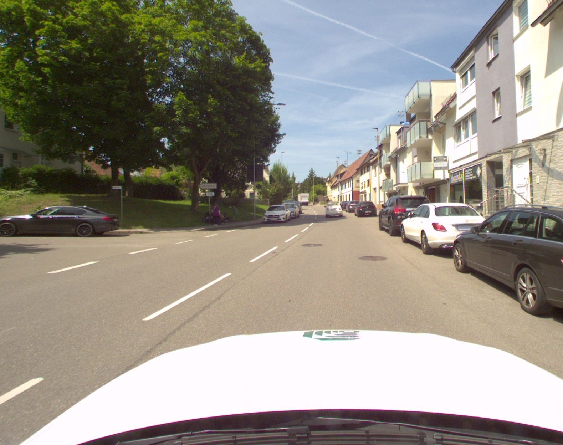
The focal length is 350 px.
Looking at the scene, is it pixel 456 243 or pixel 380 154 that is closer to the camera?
pixel 456 243

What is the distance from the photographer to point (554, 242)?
3928 mm

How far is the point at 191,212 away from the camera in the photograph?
2849 cm

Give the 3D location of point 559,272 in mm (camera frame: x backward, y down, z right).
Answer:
(-3731, 596, 3282)

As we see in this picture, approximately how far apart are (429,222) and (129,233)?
1664 centimetres

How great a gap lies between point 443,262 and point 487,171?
8.34 m

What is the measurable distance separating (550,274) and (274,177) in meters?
56.6

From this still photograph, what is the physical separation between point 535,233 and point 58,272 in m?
9.75

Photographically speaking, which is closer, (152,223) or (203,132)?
(152,223)

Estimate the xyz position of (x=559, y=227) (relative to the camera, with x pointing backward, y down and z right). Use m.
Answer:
(-3.80, 0.07, 3.38)

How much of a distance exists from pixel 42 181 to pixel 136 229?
9.76 meters

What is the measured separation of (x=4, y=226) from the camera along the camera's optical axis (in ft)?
57.7

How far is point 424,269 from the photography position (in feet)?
24.5

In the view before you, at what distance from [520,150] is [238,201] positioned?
109 ft

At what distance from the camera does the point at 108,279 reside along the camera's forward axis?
308 inches

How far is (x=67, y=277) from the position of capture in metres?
8.18

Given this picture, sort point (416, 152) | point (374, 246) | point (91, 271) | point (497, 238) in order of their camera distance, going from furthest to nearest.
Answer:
1. point (416, 152)
2. point (374, 246)
3. point (91, 271)
4. point (497, 238)

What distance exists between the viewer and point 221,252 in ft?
37.5

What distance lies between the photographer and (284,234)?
1735cm

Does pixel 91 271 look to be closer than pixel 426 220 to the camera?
Yes

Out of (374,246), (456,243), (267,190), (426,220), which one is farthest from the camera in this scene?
(267,190)

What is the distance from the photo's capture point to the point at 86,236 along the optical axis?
18.1 meters

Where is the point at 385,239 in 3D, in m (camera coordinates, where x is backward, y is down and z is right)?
(-13.89, 0.68, 4.36)
